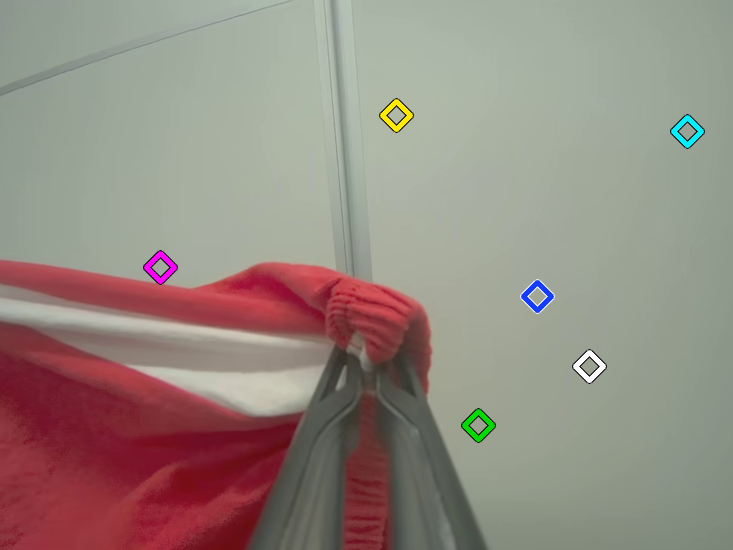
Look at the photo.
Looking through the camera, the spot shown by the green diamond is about 56.7cm away.
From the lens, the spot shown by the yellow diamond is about 60.9cm away.
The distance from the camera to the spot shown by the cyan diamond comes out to 49.9cm.
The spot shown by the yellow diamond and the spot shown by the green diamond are 50.0cm apart.
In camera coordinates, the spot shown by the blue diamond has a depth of 55.0cm.
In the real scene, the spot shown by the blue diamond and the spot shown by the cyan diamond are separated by 28.4cm, point to point.
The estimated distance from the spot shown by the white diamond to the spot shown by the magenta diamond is 77.1cm.
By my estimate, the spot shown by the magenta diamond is 74.2cm from the camera.
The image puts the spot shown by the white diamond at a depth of 52.8cm.
